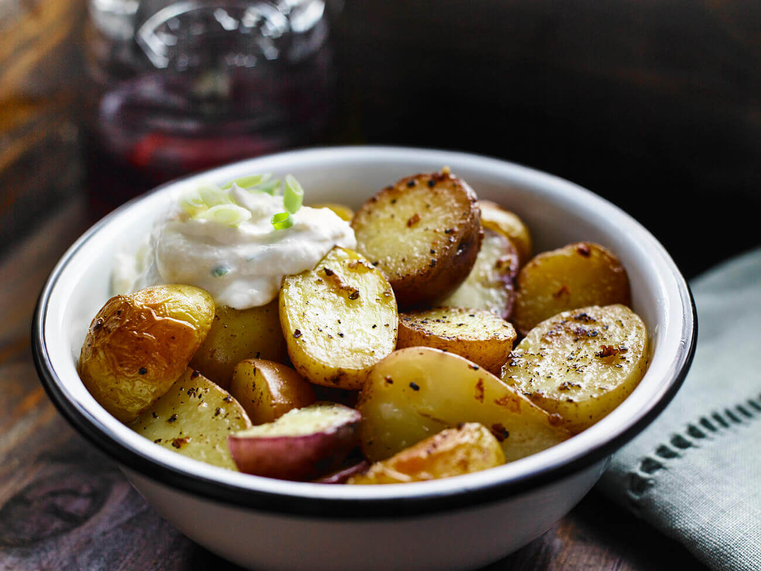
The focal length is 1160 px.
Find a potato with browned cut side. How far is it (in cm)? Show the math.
Pixel: (445, 403)
Opposite edges: (360, 395), (559, 420)
Span in pixels = √((559 - 360)² + (420 - 395)²) = 201 px
True span ≈ 4.8 cm
Distance from the camera = focal length × true span / span in pixels = 1160 × 4.8 / 201 = 27.7 cm
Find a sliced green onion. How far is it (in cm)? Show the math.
Pixel: (249, 181)
Opposite edges: (221, 187), (271, 175)
Span in pixels = √((271 - 221)² + (187 - 175)²) = 51 px
True span ≈ 1.5 cm
Distance from the camera = focal length × true span / span in pixels = 1160 × 1.5 / 51 = 34.1 cm
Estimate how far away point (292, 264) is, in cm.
30.8
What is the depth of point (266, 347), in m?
0.31
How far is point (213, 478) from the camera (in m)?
0.25
